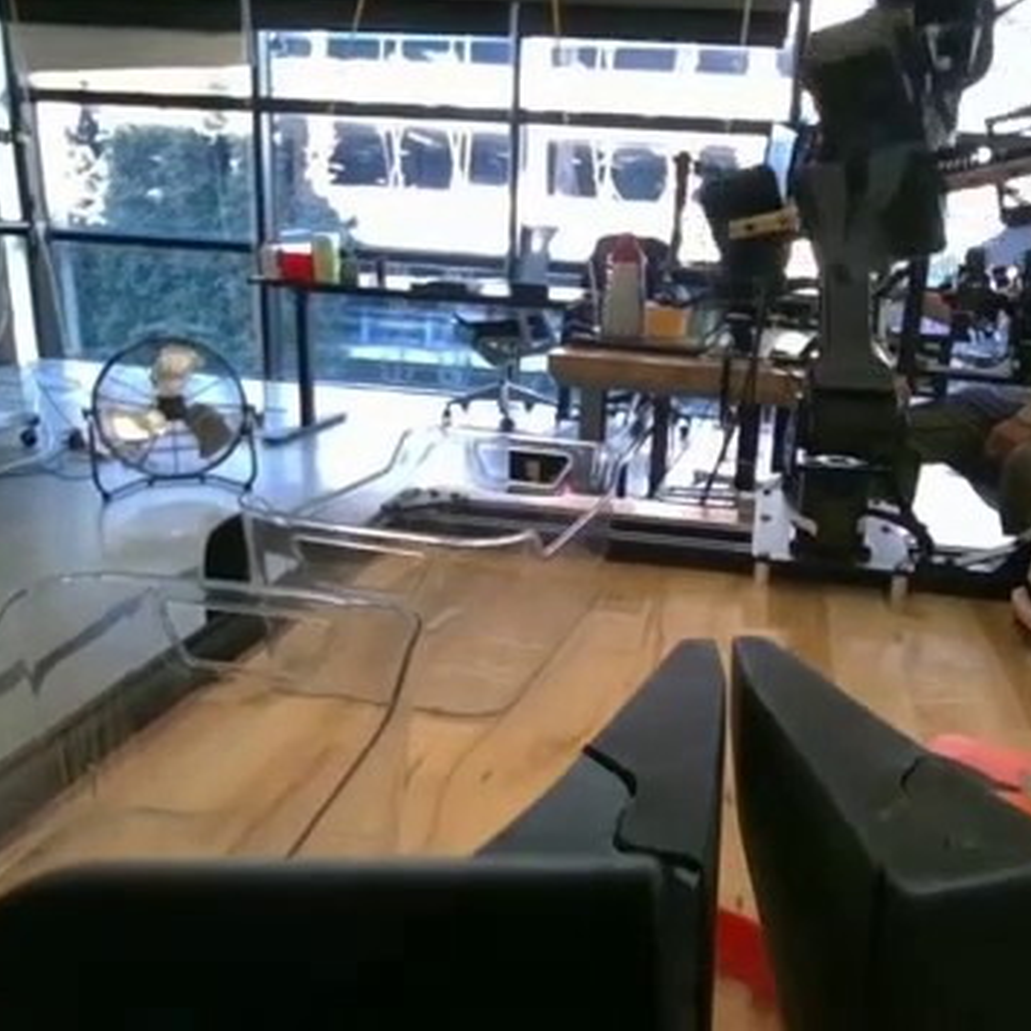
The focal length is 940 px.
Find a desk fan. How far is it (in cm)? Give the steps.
Position in the image: (166, 416)
Endpoints: (88, 422), (247, 409)
Apparent size = sqrt((247 - 88)^2 + (422 - 409)^2) = 160 px
True size ≈ 67.6 cm
Distance = focal length * true size / apparent size = 940 * 67.6 / 160 = 397.1 cm
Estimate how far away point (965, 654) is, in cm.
63.9
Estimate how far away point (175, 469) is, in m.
4.015
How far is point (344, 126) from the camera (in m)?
4.382
